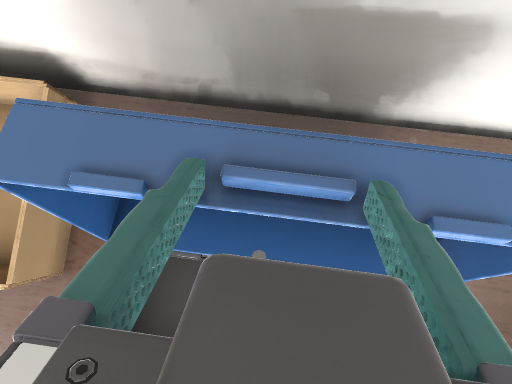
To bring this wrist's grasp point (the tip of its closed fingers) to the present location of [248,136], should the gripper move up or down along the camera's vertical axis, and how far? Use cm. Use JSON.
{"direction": "up", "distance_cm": 2.9}

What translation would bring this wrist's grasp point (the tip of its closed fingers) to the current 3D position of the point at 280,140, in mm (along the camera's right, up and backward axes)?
(0, 26, -26)

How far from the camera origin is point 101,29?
31.8 centimetres

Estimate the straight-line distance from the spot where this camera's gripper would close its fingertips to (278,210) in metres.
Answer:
0.02

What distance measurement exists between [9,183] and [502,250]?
33.7 centimetres

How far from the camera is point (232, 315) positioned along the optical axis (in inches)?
1.58

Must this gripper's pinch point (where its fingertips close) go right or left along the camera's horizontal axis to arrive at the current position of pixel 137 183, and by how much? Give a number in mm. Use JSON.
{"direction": "left", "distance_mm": 77}

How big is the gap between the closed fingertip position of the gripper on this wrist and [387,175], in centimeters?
6.2

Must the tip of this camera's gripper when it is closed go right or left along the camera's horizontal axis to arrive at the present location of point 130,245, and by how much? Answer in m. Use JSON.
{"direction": "left", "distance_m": 0.052}

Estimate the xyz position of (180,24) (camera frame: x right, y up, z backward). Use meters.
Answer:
(-0.066, 0.147, -0.293)

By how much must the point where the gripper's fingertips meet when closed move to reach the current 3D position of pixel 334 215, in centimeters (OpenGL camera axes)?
(2.7, -1.6, -1.0)

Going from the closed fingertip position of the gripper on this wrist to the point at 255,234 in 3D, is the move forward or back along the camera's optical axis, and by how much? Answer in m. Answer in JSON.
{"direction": "forward", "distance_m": 0.176}

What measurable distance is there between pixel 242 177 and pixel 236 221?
0.598ft

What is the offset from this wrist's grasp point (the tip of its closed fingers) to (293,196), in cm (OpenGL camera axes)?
(0.6, -0.6, -1.4)

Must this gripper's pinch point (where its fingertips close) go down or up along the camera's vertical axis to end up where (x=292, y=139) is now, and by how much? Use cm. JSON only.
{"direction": "up", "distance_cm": 2.7}

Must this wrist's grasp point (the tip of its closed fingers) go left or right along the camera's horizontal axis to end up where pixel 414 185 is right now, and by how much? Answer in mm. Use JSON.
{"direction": "right", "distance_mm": 73}

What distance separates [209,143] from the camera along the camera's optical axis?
0.19 metres

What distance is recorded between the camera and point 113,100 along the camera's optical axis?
0.46 meters

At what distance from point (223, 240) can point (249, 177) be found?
0.18 m

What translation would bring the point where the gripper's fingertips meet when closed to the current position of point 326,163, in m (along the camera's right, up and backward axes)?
(0.025, 0.012, -0.021)
